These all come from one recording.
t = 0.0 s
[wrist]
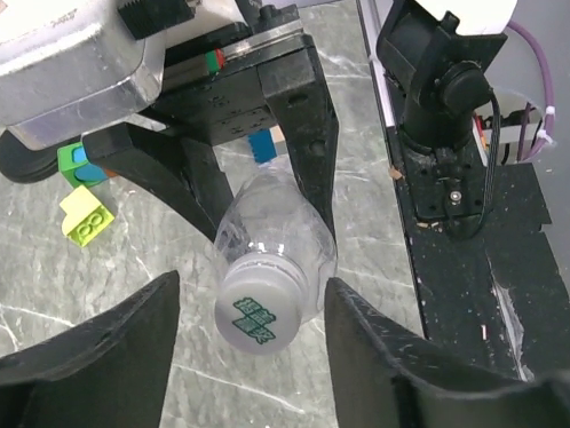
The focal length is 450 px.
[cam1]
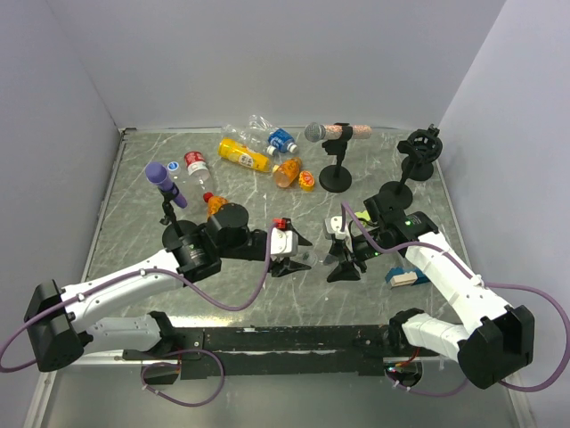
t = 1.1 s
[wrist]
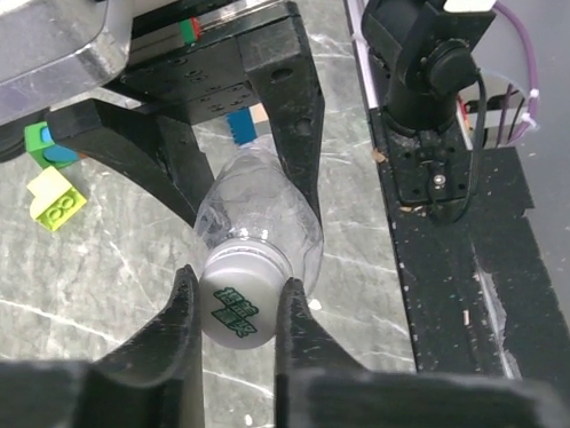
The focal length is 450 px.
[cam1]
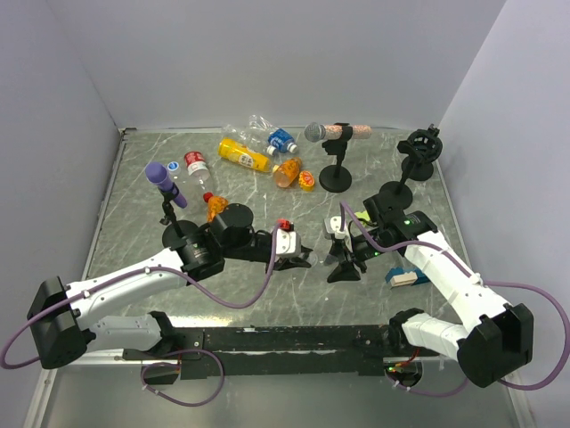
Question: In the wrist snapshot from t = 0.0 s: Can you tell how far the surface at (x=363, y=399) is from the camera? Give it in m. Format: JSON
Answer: {"estimate_m": 0.087}

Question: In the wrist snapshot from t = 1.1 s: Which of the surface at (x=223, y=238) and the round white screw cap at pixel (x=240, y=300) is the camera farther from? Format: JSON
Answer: {"estimate": "surface at (x=223, y=238)"}

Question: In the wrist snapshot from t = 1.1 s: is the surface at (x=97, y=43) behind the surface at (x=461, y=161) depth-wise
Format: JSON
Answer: {"estimate": false}

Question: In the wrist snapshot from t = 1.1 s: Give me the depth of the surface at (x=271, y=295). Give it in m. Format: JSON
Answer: {"estimate_m": 0.135}

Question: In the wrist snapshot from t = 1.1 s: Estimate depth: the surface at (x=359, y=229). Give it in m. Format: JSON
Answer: {"estimate_m": 0.408}

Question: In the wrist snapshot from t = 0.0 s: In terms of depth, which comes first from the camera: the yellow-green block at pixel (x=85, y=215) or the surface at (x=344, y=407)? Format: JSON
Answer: {"estimate": "surface at (x=344, y=407)"}

